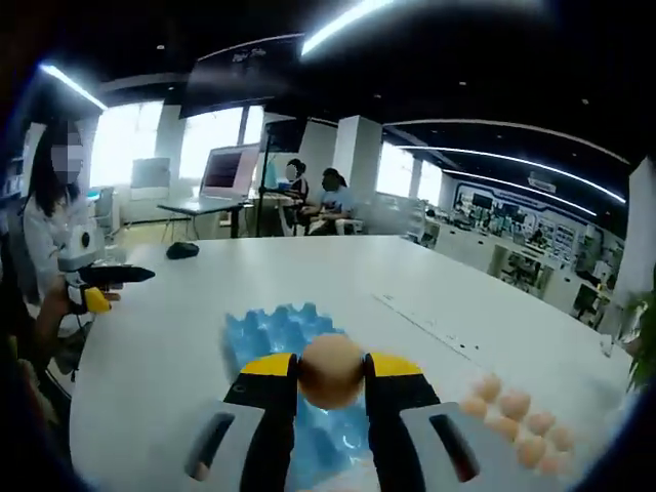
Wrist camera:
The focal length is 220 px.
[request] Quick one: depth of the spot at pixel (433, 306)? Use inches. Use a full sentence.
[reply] Relative to the camera, the spot at pixel (433, 306) sits at a depth of 17.3 inches.
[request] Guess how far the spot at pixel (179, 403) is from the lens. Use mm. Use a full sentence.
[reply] The z-distance from the camera to the spot at pixel (179, 403) is 147 millimeters.
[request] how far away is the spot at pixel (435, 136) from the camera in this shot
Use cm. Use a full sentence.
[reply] Along the camera's viewing axis, the spot at pixel (435, 136) is 410.6 centimeters out.
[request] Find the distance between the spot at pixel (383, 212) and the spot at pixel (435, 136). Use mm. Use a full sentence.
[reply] Measured point to point, the spot at pixel (383, 212) and the spot at pixel (435, 136) are 3679 millimeters apart.
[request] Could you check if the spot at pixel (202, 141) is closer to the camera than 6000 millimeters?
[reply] Yes
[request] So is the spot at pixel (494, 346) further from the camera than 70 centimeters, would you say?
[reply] No
